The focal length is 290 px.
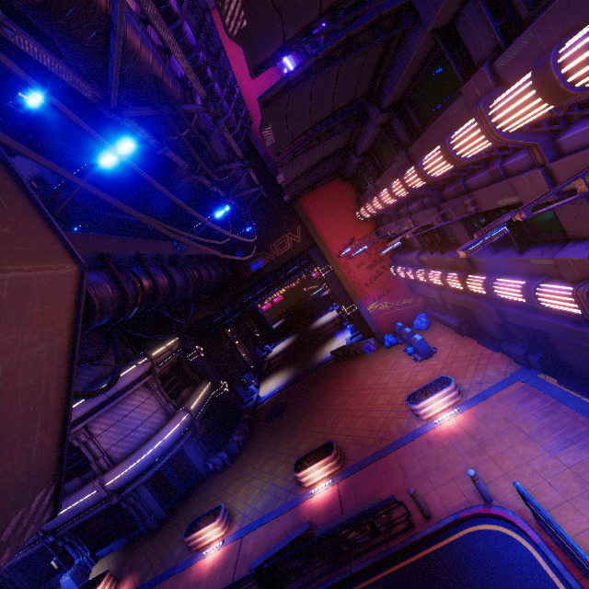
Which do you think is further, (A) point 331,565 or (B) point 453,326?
(B) point 453,326

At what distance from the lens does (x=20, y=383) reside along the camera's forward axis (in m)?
4.31

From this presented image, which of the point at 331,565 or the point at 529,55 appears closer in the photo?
the point at 529,55

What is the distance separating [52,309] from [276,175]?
10.8m

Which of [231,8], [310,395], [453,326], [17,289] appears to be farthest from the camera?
[310,395]

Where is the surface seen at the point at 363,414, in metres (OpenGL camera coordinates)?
(3.71, -6.50, -15.93)

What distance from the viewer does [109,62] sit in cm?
549

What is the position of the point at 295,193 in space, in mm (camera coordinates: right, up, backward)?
(93, 6780, -19812)

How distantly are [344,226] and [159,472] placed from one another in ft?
67.2

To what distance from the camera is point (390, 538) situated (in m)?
9.23

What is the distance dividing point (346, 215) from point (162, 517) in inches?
903

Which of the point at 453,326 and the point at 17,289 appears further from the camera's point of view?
the point at 453,326

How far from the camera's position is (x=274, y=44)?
18.7 ft

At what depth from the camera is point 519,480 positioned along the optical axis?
861 cm

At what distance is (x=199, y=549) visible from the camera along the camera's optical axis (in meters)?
14.0

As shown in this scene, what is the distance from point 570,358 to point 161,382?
22866 mm

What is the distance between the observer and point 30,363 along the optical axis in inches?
174

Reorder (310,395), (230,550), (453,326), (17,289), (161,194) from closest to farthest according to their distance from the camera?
(17,289) → (230,550) → (453,326) → (310,395) → (161,194)

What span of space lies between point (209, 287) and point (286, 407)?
36.4 feet

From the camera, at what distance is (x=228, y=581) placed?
1144 centimetres

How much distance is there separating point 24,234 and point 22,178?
4.25 feet

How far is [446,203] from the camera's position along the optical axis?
34.8ft

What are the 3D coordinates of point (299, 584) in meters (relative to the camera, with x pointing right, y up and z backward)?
(0.16, -9.45, -9.59)
